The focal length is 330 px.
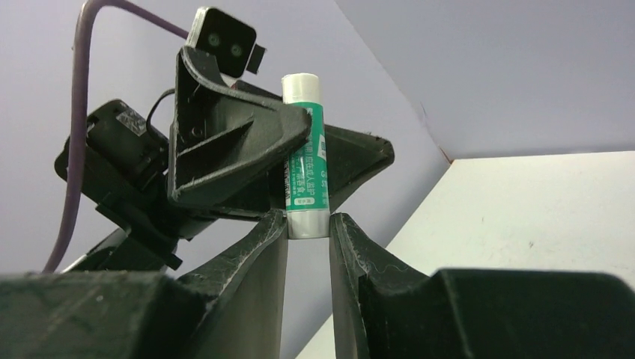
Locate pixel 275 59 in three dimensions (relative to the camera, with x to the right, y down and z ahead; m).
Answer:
(-0.087, -0.262, 0.709)

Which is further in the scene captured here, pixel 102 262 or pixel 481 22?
pixel 481 22

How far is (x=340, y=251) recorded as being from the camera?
10.3 centimetres

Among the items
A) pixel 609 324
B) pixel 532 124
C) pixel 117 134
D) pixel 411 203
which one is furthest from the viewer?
pixel 411 203

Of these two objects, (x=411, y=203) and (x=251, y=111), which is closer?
(x=251, y=111)

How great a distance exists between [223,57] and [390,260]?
0.21 meters

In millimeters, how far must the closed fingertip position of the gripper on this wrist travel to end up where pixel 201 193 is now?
56

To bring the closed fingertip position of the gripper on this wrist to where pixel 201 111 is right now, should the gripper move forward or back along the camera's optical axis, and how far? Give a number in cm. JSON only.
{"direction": "forward", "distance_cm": 4.1}

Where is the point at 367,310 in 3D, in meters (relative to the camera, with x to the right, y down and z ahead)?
(0.009, 0.023, 0.057)

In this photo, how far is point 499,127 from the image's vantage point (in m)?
0.70

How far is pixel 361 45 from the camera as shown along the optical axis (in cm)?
79.8

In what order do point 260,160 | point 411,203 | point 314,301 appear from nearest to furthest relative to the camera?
point 260,160 → point 314,301 → point 411,203

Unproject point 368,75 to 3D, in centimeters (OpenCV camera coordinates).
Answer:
(13.1, -25.8, 80.5)

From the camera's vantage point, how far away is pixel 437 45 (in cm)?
66.5

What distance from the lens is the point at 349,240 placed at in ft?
0.34

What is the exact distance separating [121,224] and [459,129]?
0.76 meters

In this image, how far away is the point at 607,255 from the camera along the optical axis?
432mm

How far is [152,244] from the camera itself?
255 millimetres

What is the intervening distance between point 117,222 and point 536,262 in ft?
1.82

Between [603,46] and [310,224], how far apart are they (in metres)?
0.57

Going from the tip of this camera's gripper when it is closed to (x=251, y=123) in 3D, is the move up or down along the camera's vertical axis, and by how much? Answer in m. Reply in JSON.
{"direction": "up", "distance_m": 0.044}

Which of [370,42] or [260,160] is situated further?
[370,42]

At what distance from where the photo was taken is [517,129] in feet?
2.19

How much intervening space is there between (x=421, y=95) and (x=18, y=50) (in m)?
0.80

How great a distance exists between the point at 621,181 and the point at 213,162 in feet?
2.06

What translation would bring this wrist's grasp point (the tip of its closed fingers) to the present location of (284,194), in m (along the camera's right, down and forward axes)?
(-0.017, -0.008, 0.061)

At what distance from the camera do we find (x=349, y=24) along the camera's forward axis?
0.78m
